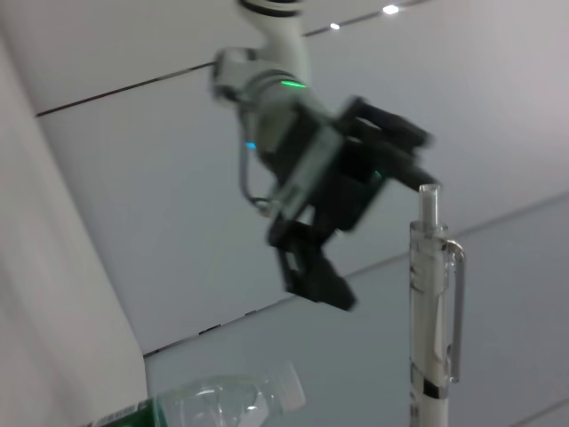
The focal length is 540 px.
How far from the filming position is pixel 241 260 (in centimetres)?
87.8

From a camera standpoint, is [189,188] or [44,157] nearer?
[44,157]

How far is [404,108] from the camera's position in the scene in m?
0.87

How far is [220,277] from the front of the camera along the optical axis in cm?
87.9

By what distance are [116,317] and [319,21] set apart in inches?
20.23

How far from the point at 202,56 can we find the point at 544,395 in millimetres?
615

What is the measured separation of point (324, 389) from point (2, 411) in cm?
46.2

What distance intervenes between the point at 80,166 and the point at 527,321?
0.66 m

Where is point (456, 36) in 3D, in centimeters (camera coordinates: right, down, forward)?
(26.1, -28.2, 85.8)

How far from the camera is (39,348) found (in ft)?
1.43

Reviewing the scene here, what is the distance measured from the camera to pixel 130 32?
718 millimetres

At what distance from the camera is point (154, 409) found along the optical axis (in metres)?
0.35

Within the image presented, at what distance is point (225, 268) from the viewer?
0.88 m

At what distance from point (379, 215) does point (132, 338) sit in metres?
0.45

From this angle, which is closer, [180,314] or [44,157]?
[44,157]

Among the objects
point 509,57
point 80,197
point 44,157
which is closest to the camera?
point 44,157

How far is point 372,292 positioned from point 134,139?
442mm

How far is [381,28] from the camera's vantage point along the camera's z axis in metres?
0.82

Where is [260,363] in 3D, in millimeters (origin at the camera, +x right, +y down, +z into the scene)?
(-44, 221, 802)

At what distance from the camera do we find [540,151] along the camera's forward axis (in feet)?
3.17

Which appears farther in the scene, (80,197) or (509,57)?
(509,57)

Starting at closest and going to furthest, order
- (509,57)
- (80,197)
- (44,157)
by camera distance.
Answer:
(44,157) < (80,197) < (509,57)

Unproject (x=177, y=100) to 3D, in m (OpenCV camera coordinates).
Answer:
(-0.163, -0.163, 0.775)
